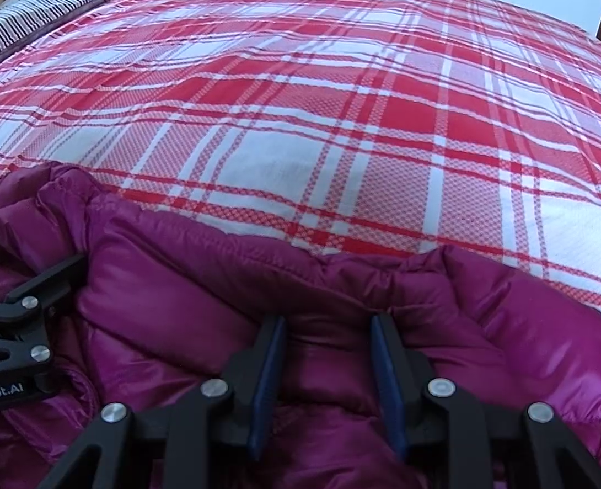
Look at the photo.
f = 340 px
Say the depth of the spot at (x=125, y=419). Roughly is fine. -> 7 centimeters
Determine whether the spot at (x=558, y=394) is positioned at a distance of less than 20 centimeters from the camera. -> Yes
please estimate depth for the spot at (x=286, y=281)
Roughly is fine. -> 11 centimeters
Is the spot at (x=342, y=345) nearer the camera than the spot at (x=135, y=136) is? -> Yes
